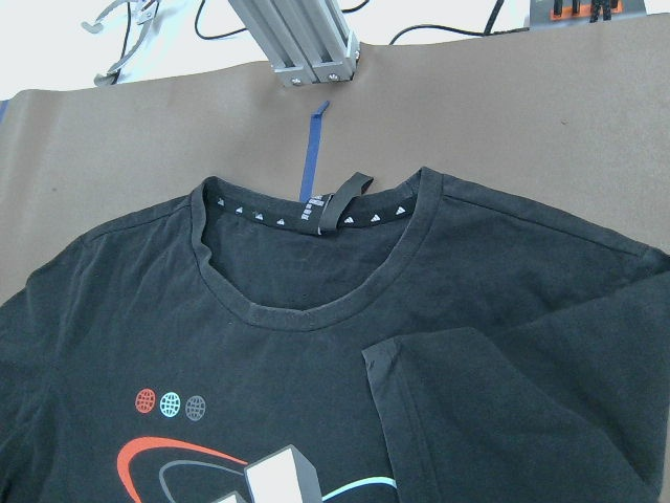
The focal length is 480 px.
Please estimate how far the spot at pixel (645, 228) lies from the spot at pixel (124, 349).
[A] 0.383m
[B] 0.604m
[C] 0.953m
[A] 0.383m
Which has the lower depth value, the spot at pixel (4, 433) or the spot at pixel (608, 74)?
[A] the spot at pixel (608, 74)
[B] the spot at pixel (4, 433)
[A] the spot at pixel (608, 74)
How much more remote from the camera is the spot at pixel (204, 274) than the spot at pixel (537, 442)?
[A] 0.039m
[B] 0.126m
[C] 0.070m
[B] 0.126m
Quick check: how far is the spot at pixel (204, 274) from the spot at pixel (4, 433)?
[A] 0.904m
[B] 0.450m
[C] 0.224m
[C] 0.224m
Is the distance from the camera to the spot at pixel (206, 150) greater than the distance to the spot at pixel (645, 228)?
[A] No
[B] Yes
[B] Yes
